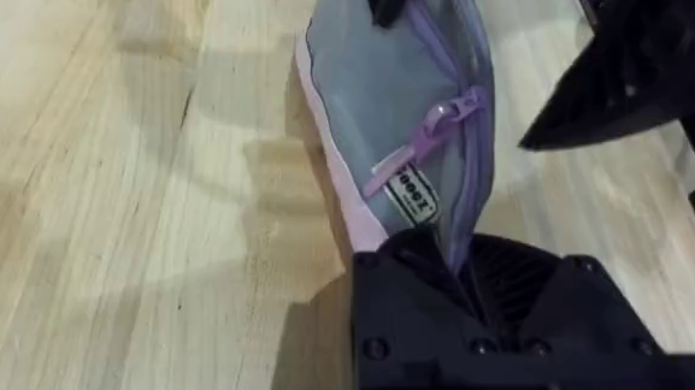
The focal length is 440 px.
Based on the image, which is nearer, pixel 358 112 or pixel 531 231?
pixel 358 112

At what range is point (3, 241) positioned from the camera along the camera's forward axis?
195 mm

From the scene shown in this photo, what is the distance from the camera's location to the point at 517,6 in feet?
1.40

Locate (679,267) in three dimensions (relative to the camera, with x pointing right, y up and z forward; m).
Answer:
(0.248, -0.054, 0.327)

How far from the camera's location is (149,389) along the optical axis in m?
0.19

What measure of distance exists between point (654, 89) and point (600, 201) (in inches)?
9.81

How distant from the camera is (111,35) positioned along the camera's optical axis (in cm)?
26.4

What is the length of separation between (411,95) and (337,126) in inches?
1.60

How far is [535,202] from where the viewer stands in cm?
31.1

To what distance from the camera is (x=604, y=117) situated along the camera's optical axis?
12.4 centimetres

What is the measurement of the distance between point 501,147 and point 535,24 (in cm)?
17.2

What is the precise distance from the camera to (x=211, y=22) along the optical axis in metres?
0.29

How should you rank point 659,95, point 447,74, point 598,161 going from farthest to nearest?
1. point 598,161
2. point 447,74
3. point 659,95

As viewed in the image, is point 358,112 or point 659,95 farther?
point 358,112

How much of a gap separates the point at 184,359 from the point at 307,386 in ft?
0.19

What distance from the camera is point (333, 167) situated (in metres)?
0.22

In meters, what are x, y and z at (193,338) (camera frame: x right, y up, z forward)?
(-0.071, -0.066, 0.201)

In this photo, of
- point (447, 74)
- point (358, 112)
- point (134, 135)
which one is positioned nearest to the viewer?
point (447, 74)

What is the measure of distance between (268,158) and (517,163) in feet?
0.60

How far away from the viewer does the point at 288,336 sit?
215mm

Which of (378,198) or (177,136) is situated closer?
(378,198)

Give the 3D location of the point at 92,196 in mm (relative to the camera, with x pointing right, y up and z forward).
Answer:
(-126, -1, 216)

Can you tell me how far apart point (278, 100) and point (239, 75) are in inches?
1.17
